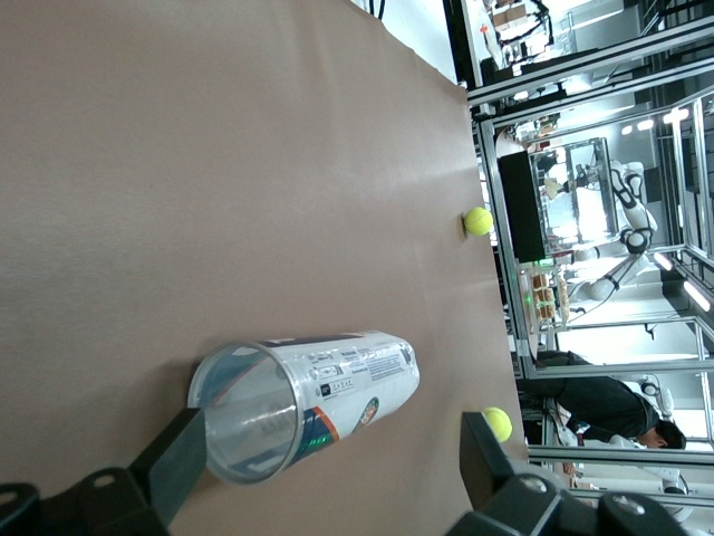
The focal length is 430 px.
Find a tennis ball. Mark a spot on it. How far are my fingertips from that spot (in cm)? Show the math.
Where the fingertips would meet: at (333, 436), depth ~ 16.4 cm
Tennis ball: at (476, 220), depth ~ 101.7 cm
Forward = object depth - fingertip depth = 101.7 - 16.4 = 85.3 cm
Right of the fingertips ~ 28.4 cm
Down from the fingertips ~ -18.5 cm
Total distance = sqrt(forward**2 + right**2 + down**2) = sqrt(85.3**2 + 28.4**2 + (-18.5)**2) = 91.8 cm
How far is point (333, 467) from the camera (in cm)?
37.1
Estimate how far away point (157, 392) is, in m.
0.229
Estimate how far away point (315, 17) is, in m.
0.462
